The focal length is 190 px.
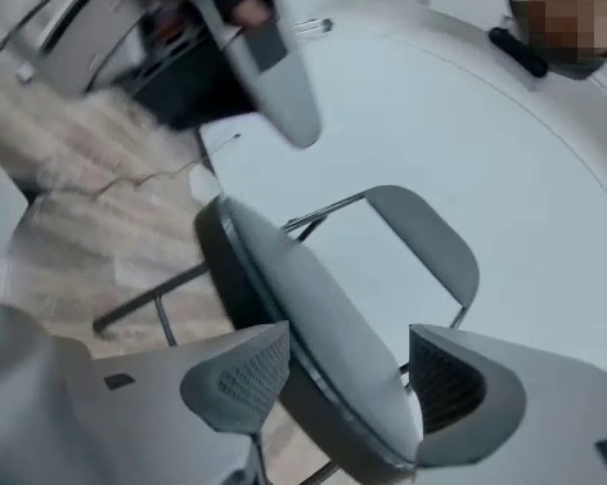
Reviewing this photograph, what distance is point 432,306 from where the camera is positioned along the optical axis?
2.140ft

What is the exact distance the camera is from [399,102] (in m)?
0.893

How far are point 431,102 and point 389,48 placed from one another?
2.543ft

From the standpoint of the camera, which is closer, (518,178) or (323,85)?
(518,178)

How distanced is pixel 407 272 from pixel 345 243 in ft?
0.950

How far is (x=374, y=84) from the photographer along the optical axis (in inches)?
38.71

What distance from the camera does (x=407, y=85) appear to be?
89.9 centimetres

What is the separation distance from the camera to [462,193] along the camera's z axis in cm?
68.8

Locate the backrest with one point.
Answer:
(426, 238)

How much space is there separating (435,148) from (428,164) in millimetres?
111

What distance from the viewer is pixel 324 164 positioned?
0.988 m

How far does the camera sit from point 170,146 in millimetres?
953

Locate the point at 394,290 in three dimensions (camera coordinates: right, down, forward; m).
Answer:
(0.357, 0.199, 0.718)

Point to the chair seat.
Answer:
(315, 296)

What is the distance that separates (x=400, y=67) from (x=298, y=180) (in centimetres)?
113.8

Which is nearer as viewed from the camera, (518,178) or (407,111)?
(518,178)

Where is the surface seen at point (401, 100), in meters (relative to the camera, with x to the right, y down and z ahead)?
(0.559, -0.856, 0.888)

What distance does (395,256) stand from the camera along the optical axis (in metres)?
0.755
